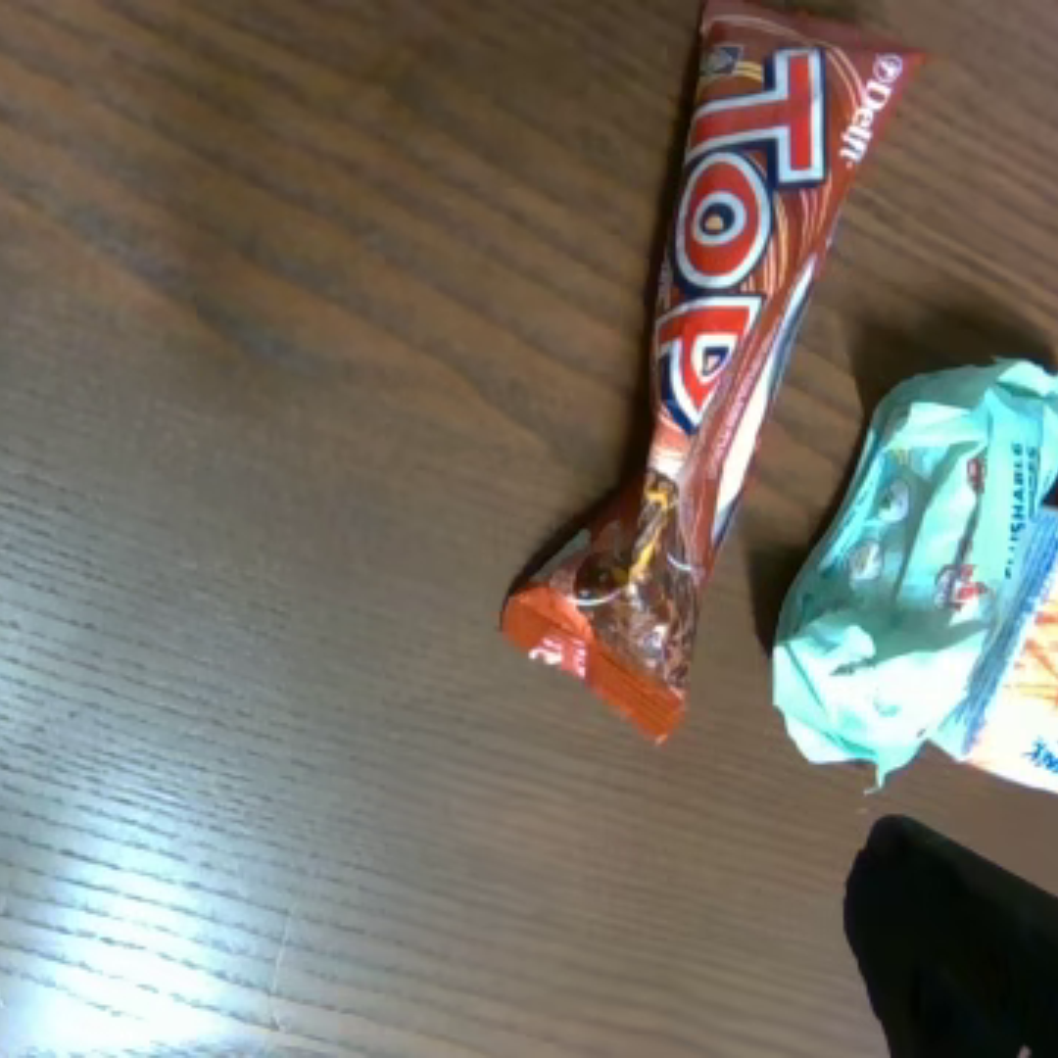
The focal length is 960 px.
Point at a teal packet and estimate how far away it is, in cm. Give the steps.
Pixel: (897, 598)
Edge pixels: (822, 762), (1015, 363)
Size in pixels = sqrt((1015 - 822)**2 + (762 - 363)**2) = 443 px
True size ~ 11.5 cm
Depth = focal length * true size / size in pixels = 960 * 11.5 / 443 = 24.9 cm
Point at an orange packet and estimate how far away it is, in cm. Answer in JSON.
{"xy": [800, 83], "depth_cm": 21.4}
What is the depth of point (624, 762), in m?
0.28
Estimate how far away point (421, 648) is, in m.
0.26
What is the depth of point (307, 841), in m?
0.26
